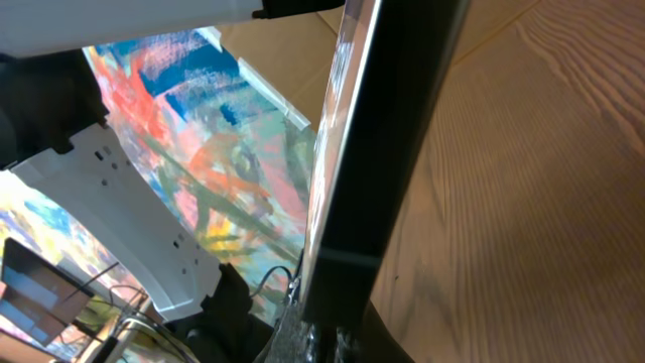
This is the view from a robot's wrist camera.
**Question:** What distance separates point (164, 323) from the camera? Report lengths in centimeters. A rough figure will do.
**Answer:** ~32 centimeters.

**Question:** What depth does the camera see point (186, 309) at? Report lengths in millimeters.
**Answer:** ~322 millimeters.

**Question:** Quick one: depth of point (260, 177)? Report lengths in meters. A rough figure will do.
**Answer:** ~1.01 meters.

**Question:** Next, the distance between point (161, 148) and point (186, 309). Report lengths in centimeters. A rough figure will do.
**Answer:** ~82 centimeters.

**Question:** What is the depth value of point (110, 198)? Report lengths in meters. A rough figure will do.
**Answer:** ~0.27 meters.

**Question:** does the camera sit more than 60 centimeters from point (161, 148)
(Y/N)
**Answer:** Y.

